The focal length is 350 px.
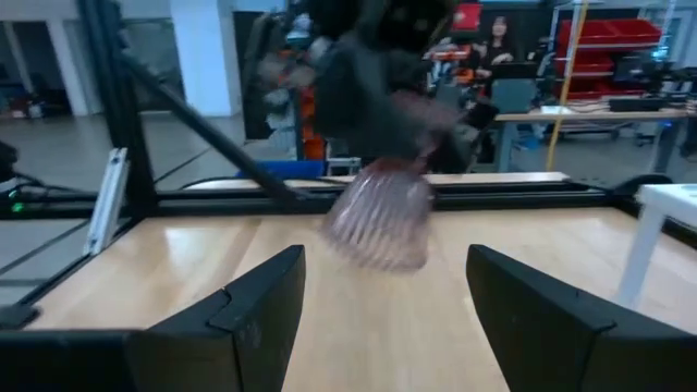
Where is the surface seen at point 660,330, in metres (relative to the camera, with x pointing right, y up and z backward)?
(0.050, -0.021, -0.056)

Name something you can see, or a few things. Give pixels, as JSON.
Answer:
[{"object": "holder", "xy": [375, 222]}]

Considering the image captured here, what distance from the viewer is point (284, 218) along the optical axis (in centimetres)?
52.5

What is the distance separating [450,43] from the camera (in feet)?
6.455

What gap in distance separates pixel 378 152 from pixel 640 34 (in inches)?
217.06

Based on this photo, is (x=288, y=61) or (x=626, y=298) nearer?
(x=288, y=61)

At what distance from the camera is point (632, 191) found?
0.524 m

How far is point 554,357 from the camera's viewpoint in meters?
0.067

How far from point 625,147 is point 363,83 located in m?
4.995

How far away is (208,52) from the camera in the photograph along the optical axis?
4.364 meters

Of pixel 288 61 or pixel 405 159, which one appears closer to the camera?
pixel 405 159

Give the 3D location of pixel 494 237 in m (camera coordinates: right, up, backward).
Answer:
(0.185, -0.051, -0.451)

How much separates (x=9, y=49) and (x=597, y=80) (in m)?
7.202

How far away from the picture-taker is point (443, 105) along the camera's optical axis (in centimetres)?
21.6

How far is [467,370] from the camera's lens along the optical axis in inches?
10.15

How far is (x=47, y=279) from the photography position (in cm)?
38.3

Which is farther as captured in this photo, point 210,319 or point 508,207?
point 508,207
